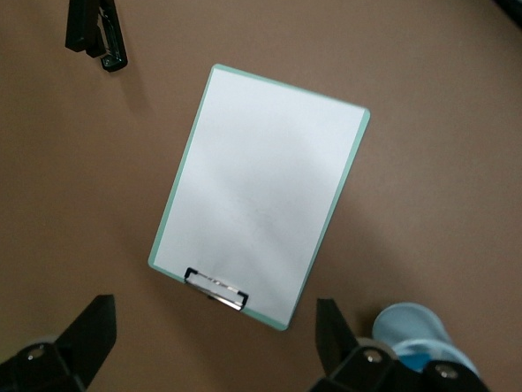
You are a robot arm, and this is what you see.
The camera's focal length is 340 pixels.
1. Vertically, in the gripper's view, how far is the black stapler from the jaws' center line? [inches]
Up: 9.4 inches
2. From the wrist camera, does the clipboard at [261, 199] show up left or right of the gripper?
Right
3. Is the black stapler to the gripper's left or to its right?
Left
4. Would a 6 inches advance of the TCP along its approach vector fall short of the clipboard? Yes or no?
Yes
5. What distance along the pointing axis separates the jaws from the black stapler? [inches]
12.9 inches
